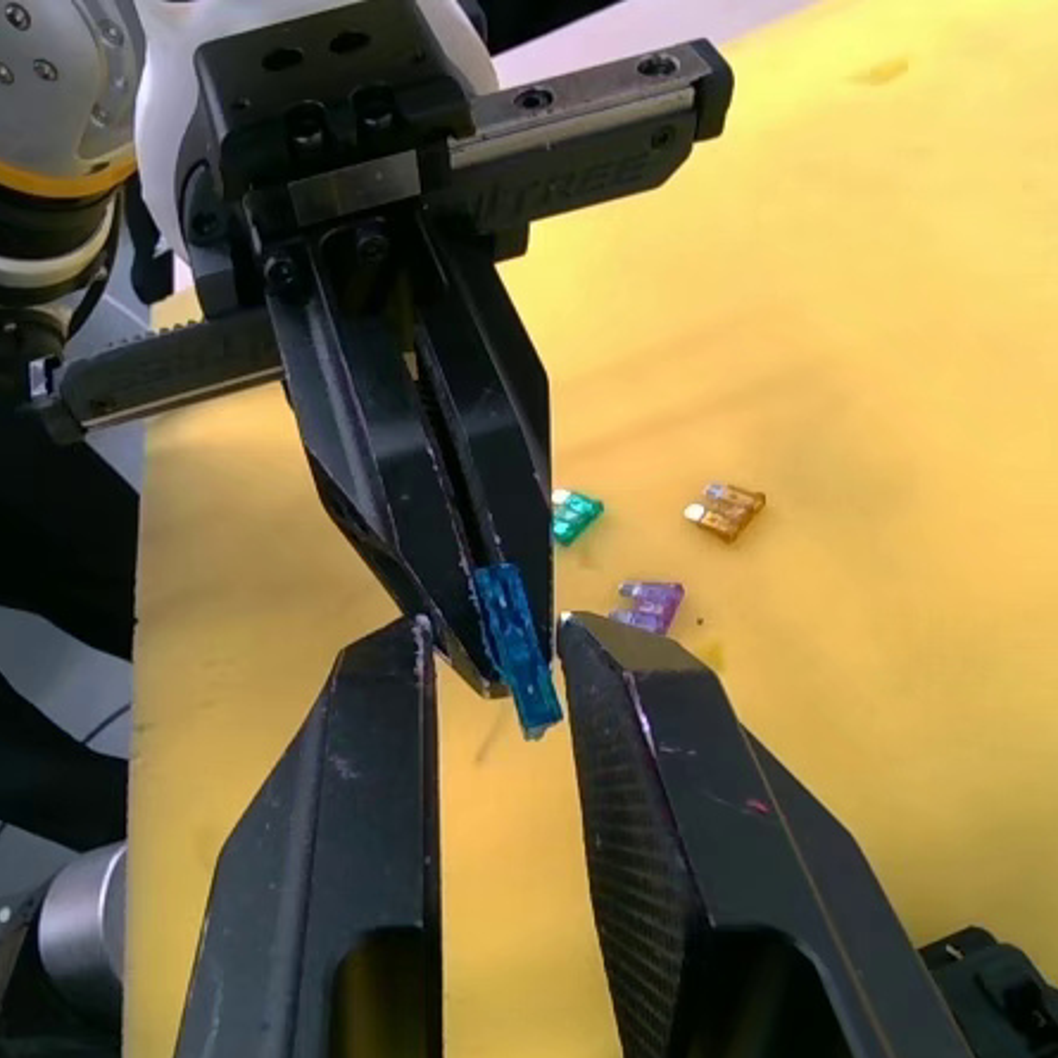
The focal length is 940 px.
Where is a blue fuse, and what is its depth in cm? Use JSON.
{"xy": [514, 643], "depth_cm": 9.9}
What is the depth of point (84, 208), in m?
0.271
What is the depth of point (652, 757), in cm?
7.0
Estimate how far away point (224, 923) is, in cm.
6.2
